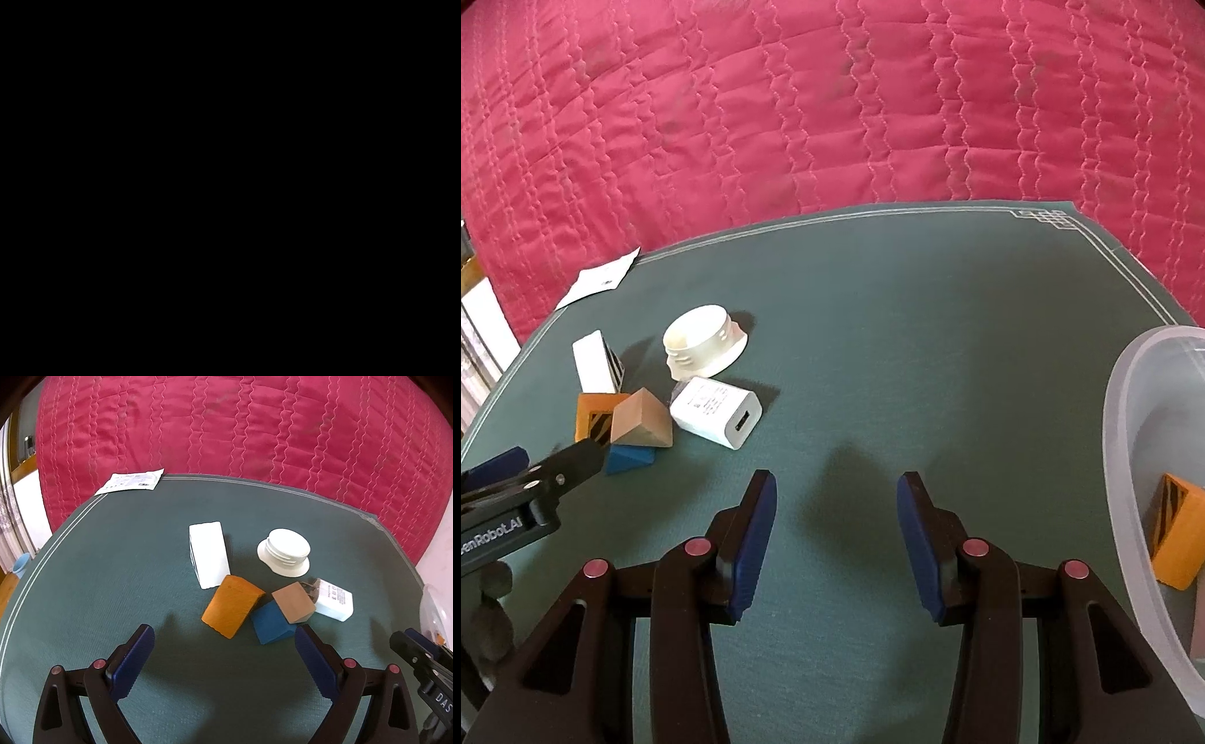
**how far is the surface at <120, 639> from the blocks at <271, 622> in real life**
Approx. 12.4 cm.

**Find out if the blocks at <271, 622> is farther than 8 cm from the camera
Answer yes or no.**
Yes.

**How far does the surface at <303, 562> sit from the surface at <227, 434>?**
Approx. 33.8 cm.

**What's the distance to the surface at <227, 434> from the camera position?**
Approx. 34.2 cm.

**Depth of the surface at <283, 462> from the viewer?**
Approx. 37.9 cm.

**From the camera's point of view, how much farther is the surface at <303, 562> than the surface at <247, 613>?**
Approx. 6.6 cm.

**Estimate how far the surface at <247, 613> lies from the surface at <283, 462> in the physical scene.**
Approx. 39.5 cm.

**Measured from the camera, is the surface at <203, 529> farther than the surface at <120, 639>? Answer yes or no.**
Yes.

